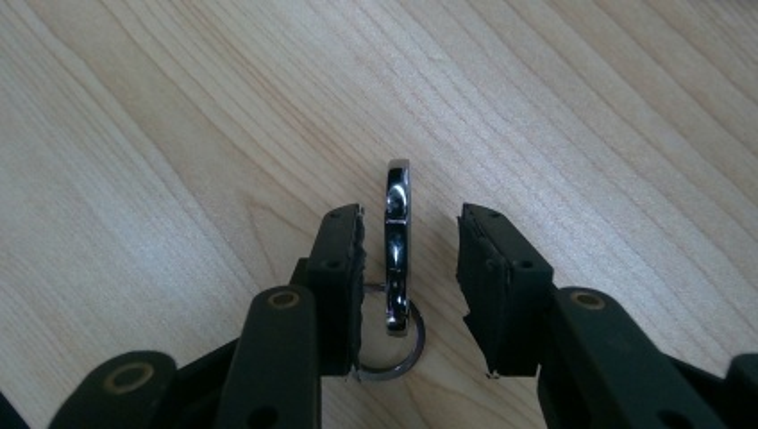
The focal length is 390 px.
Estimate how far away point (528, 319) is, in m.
0.073
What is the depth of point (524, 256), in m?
0.073
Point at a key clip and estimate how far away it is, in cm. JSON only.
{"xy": [397, 242], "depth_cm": 9.7}
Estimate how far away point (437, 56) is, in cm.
12.1
